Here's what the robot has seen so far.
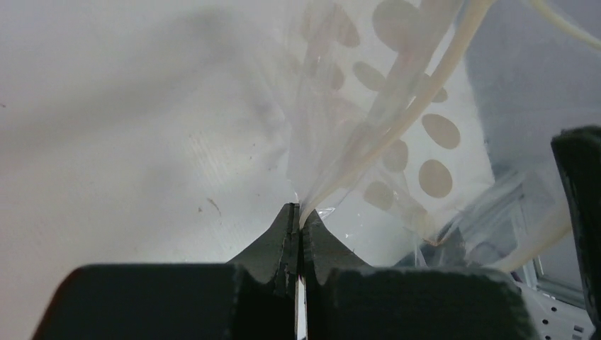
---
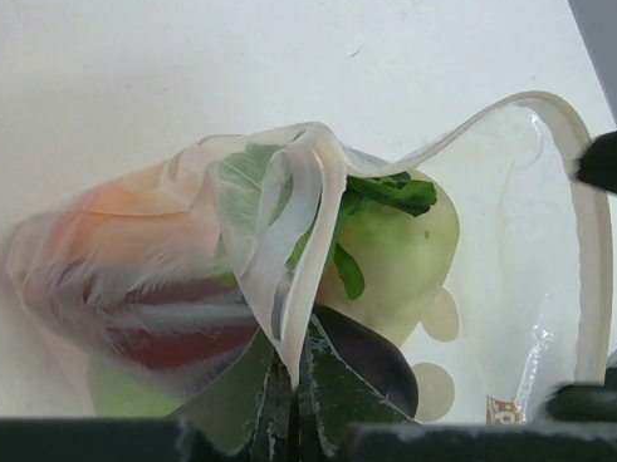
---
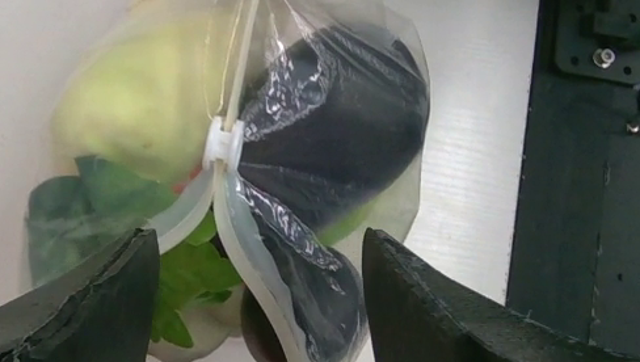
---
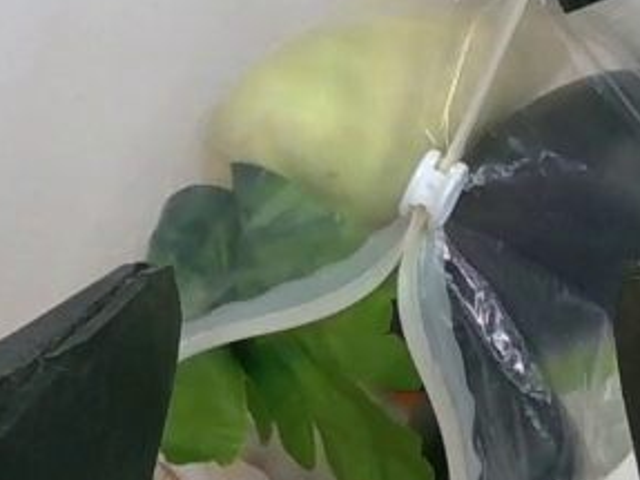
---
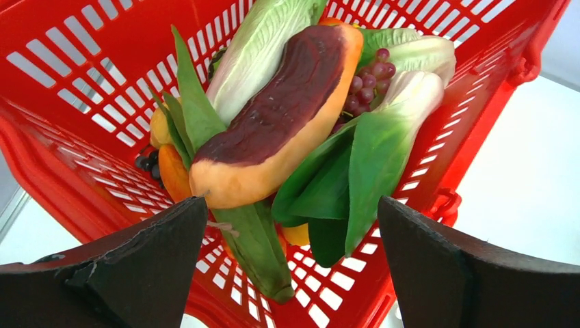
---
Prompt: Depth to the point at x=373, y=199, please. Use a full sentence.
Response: The image puts the point at x=373, y=199 at a depth of 21.5 centimeters.

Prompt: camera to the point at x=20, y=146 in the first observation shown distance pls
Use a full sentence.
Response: The camera sees the point at x=20, y=146 in the first observation shown at a depth of 29.5 centimeters.

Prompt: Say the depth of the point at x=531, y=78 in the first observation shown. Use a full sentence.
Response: The point at x=531, y=78 in the first observation shown has a depth from the camera of 53.6 centimeters.

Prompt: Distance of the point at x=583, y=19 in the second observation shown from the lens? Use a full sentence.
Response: The point at x=583, y=19 in the second observation shown is at a depth of 59.5 centimeters.

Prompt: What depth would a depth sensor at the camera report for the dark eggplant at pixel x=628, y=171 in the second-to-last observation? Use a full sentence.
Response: The image puts the dark eggplant at pixel x=628, y=171 in the second-to-last observation at a depth of 22.3 centimeters.

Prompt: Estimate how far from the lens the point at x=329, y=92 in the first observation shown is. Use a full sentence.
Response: The depth of the point at x=329, y=92 in the first observation shown is 44.1 centimeters.

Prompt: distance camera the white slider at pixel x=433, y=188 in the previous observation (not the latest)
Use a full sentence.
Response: Relative to the camera, the white slider at pixel x=433, y=188 in the previous observation (not the latest) sits at a depth of 19.9 centimeters.

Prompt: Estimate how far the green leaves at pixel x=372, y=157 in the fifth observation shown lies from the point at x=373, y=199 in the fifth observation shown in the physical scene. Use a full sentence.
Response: As the crow flies, the point at x=373, y=199 in the fifth observation shown to the green leaves at pixel x=372, y=157 in the fifth observation shown is 3.3 centimeters.

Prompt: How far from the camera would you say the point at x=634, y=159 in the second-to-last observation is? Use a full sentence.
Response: The point at x=634, y=159 in the second-to-last observation sits 22.5 centimeters from the camera.

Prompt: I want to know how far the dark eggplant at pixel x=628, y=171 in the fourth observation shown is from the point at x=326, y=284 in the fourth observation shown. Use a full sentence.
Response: In the real scene, the dark eggplant at pixel x=628, y=171 in the fourth observation shown and the point at x=326, y=284 in the fourth observation shown are separated by 7.9 centimeters, point to point.

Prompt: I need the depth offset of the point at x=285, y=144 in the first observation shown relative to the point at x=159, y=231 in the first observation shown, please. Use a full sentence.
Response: The additional distance from the camera to the point at x=285, y=144 in the first observation shown, beyond the point at x=159, y=231 in the first observation shown, is 6.1 centimeters.

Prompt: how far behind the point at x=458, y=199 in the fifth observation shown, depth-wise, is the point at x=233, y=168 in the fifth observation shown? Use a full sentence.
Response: From the viewpoint, the point at x=233, y=168 in the fifth observation shown is farther than the point at x=458, y=199 in the fifth observation shown by approximately 4.6 centimeters.

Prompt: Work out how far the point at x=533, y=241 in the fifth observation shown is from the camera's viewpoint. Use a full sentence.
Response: The distance from the camera to the point at x=533, y=241 in the fifth observation shown is 46.0 centimeters.

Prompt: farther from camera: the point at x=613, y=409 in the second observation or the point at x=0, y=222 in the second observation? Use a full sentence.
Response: Between the point at x=613, y=409 in the second observation and the point at x=0, y=222 in the second observation, the more distant from the lens is the point at x=0, y=222 in the second observation.

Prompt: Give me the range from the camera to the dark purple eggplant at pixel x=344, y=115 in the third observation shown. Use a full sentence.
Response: From where the picture was taken, the dark purple eggplant at pixel x=344, y=115 in the third observation shown is about 18.1 centimeters away.

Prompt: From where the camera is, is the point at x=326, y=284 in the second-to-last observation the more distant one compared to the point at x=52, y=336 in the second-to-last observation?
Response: Yes.

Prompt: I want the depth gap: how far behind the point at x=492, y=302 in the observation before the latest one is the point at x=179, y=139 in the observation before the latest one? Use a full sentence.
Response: The difference in camera distance, the point at x=179, y=139 in the observation before the latest one minus the point at x=492, y=302 in the observation before the latest one, is 25.1 centimeters.

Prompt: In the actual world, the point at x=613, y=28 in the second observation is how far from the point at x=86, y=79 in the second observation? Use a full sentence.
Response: The point at x=613, y=28 in the second observation and the point at x=86, y=79 in the second observation are 52.9 centimeters apart.

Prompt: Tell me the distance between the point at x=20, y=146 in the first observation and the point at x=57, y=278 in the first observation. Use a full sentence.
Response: The real-world distance between the point at x=20, y=146 in the first observation and the point at x=57, y=278 in the first observation is approximately 13.5 centimeters.

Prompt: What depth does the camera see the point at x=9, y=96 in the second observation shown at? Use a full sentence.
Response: By my estimate, the point at x=9, y=96 in the second observation shown is 31.9 centimeters from the camera.

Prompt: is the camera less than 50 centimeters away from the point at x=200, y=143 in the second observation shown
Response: Yes.

